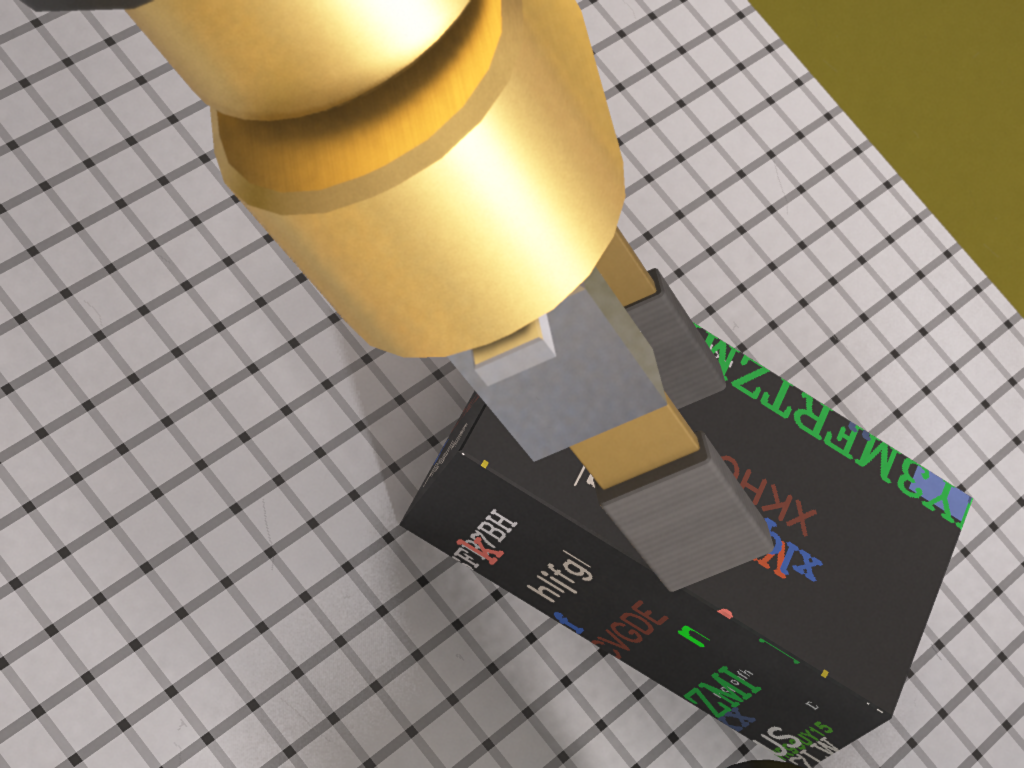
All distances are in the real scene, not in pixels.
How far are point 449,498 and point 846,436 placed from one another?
0.138m

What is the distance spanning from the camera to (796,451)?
70.1cm

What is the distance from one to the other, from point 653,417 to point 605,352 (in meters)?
0.037

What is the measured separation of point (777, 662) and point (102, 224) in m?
0.270

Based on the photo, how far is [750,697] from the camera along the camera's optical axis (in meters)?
0.696

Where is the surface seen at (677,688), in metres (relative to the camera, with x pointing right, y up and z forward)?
(0.056, -0.103, 0.712)

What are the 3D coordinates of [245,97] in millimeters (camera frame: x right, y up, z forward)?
(-41, 44, 322)

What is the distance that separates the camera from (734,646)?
675mm

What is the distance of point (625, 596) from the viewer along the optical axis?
680 millimetres

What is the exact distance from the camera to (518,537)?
68.0 centimetres

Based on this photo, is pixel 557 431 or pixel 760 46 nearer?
pixel 557 431

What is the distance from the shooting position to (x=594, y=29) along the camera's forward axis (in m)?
0.834

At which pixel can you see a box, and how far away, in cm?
(752, 626), 66.5 cm

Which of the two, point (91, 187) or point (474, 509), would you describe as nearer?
point (474, 509)

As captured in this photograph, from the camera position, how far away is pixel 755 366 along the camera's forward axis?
710mm

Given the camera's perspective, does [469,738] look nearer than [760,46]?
Yes

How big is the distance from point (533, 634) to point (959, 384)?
8.59 inches

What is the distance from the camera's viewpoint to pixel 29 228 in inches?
27.85
